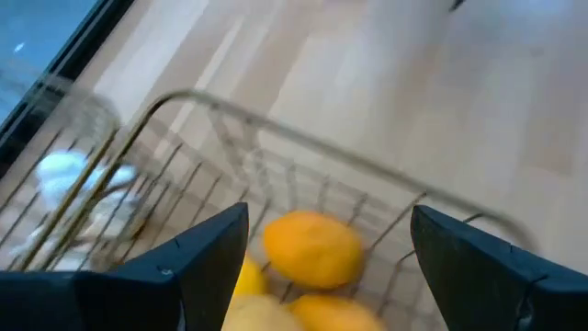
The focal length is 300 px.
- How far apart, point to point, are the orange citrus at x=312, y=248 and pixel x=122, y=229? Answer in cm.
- Around 18.2 cm.
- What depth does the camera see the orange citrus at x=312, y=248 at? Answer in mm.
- Around 214 mm.
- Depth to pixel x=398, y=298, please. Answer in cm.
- Around 24.8 cm.
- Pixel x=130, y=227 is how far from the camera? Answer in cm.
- Around 27.8 cm.
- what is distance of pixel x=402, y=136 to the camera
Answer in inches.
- Around 11.6 in.
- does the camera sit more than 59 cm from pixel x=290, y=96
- Nope.
